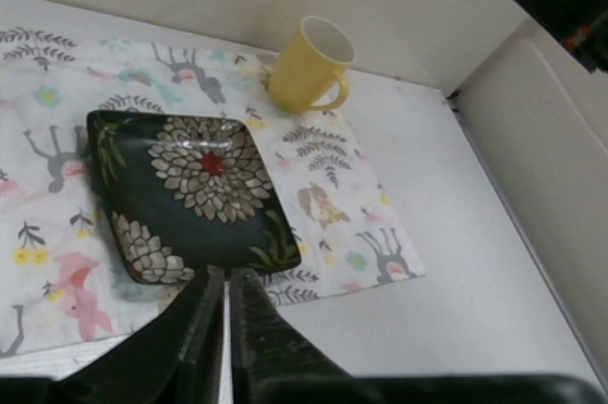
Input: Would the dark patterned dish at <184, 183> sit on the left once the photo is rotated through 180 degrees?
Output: no
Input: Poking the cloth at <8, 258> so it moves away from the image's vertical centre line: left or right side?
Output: right
